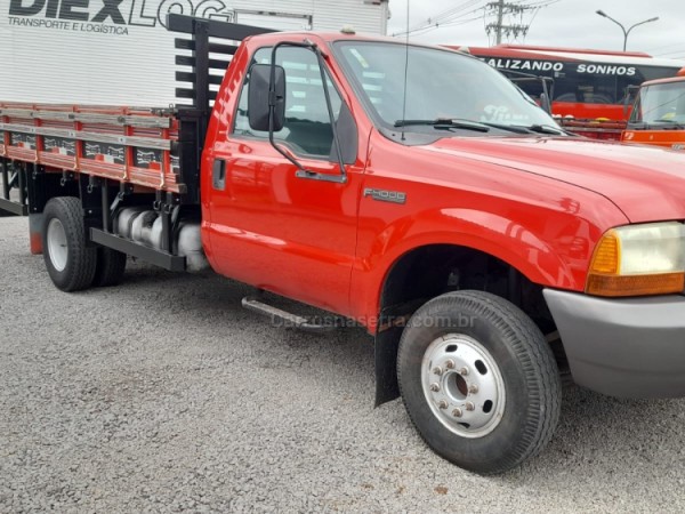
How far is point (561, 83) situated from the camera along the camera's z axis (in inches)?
656

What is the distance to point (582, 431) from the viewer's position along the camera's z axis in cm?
350

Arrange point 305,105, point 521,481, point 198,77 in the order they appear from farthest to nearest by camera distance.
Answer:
point 198,77 > point 305,105 > point 521,481

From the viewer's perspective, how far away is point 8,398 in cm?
389

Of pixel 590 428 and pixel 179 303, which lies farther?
pixel 179 303

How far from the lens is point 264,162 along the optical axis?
13.2ft

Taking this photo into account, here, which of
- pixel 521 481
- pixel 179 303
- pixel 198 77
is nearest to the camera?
pixel 521 481

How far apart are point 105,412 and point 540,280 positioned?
7.71 ft

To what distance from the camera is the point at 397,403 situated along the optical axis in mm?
3875

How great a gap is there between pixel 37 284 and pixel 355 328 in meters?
3.11

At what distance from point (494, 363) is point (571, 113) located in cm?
1495

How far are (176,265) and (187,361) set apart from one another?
2.32 ft

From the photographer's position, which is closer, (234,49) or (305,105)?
(305,105)

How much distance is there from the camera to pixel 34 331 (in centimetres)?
507

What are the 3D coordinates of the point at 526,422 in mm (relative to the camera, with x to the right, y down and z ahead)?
(745, 667, 2807)

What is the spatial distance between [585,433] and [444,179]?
1505mm

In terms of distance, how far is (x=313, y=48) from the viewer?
3.80 metres

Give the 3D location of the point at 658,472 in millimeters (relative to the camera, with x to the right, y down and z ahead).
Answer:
(1430, 975, 3120)

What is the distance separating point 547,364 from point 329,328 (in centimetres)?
143

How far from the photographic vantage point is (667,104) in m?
11.0

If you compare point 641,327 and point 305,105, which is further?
point 305,105

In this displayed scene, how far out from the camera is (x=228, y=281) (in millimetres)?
6571

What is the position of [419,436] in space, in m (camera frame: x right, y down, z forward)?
(0.38, 0.87, 3.40)
